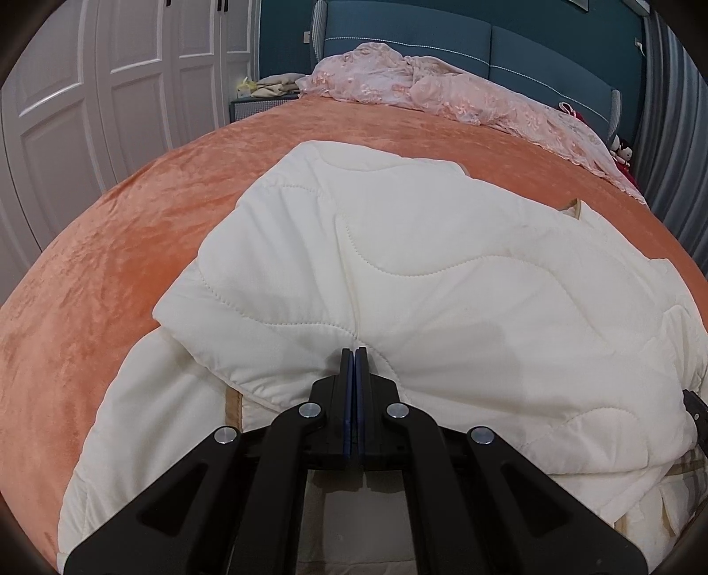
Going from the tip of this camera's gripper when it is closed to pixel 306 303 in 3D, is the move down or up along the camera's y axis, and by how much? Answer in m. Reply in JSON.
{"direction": "up", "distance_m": 0.028}

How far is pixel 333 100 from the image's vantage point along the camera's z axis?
840 millimetres

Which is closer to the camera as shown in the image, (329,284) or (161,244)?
(329,284)

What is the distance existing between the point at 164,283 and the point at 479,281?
0.191m

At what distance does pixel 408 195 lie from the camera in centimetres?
16.3

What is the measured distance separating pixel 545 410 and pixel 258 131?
0.569 metres

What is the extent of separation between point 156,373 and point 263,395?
0.052m

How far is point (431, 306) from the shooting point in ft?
0.403

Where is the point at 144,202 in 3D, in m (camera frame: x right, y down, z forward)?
(-0.232, -0.093, 0.224)

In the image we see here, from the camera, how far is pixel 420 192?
16.6cm

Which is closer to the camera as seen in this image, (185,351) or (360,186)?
(185,351)

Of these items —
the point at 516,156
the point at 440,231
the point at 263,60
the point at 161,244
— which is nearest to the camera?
the point at 440,231

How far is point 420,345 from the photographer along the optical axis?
0.114 meters

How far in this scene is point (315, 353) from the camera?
11.1cm

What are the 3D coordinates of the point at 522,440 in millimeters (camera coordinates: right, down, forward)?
(73, 67, 87)

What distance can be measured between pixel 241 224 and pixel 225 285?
3.6 centimetres

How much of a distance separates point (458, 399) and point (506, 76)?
163.5 cm

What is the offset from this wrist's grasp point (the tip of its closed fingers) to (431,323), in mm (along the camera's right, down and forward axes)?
(35, -18, -13)

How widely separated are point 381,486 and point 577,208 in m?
0.358

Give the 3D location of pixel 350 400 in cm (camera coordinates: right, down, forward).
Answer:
(-0.1, 3.7, 8.3)

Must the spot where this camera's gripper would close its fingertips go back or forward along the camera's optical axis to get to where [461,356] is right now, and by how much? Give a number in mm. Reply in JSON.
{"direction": "back", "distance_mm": 23}

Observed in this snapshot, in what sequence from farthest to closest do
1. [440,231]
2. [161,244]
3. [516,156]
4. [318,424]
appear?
1. [516,156]
2. [161,244]
3. [440,231]
4. [318,424]

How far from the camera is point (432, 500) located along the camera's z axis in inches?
1.62

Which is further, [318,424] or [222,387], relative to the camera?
[222,387]

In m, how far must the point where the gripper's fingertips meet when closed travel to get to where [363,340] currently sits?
0.015

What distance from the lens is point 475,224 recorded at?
0.152 meters

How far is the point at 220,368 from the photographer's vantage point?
0.098 m
